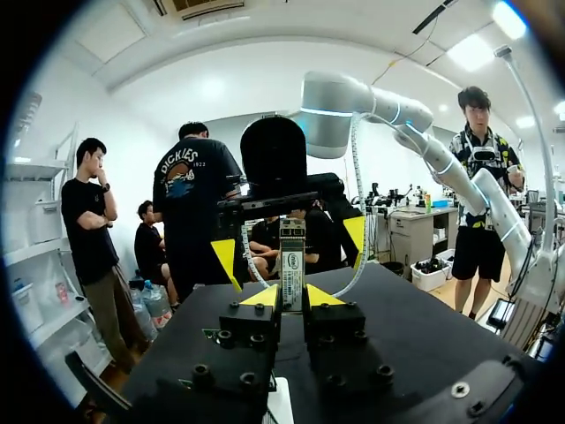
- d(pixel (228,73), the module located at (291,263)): 2.7 meters
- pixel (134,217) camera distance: 1.7 meters
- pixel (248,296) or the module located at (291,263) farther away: pixel (248,296)
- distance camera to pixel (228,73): 1.8 meters
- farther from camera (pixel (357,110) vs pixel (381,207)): pixel (381,207)
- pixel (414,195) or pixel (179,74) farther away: pixel (414,195)
